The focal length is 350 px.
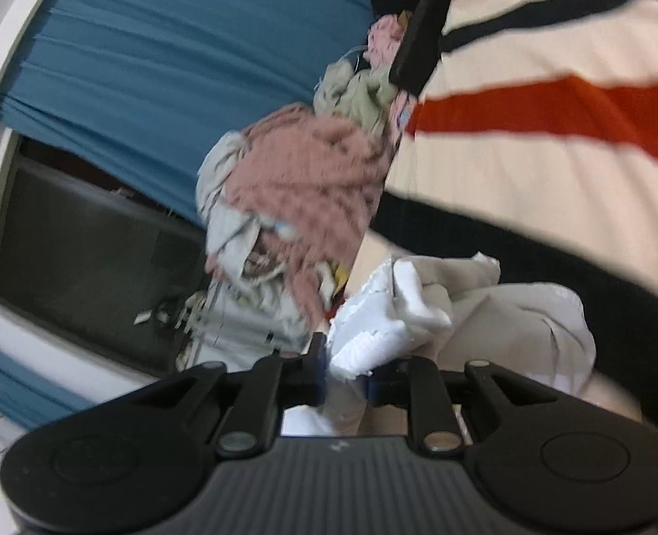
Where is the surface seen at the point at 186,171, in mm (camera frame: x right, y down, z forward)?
(-651, -431, 1461)

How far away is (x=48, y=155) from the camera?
1.40 meters

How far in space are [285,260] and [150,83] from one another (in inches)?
43.08

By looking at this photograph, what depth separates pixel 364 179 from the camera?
3.434ft

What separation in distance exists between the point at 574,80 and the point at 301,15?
5.134ft

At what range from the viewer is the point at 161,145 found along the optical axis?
1406 mm

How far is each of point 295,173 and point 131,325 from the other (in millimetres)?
1354

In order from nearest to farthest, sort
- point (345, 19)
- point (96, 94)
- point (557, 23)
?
1. point (557, 23)
2. point (96, 94)
3. point (345, 19)

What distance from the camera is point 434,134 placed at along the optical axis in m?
0.53

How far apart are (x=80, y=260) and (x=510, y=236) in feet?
6.56

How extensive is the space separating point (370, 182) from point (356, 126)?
204mm

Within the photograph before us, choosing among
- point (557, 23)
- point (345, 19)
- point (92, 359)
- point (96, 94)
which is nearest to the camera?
point (557, 23)

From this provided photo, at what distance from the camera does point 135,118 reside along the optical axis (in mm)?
1345

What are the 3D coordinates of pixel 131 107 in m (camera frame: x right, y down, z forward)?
(-0.935, -0.742, 1.328)

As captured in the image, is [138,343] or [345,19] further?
[138,343]

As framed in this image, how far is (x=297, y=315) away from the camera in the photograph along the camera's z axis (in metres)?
1.29

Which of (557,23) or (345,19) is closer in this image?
(557,23)

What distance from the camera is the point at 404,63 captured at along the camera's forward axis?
0.87 m

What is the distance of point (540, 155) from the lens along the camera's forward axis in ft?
1.06

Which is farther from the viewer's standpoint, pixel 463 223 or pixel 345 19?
pixel 345 19

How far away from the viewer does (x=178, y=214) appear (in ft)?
5.52

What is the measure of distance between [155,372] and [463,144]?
1956mm

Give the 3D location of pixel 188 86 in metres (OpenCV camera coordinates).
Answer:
(-0.665, -0.836, 1.381)
